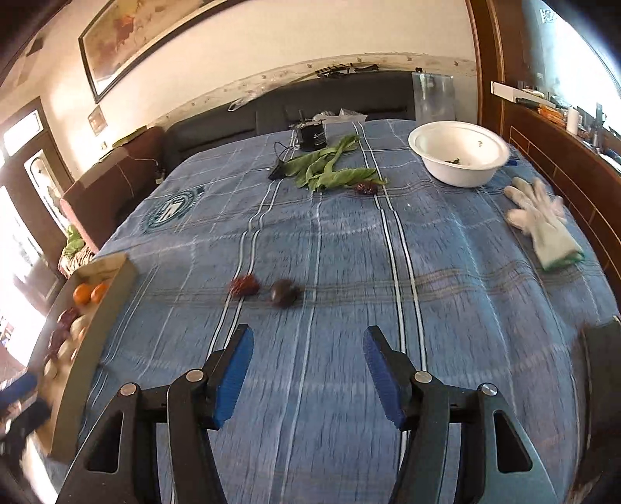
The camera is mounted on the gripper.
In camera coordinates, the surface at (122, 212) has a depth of 120.3 cm.
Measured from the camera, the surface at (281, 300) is 19.3 cm away.
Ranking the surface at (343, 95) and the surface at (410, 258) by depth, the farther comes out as the surface at (343, 95).
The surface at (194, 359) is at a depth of 18.2 cm.
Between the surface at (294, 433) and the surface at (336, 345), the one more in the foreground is the surface at (294, 433).
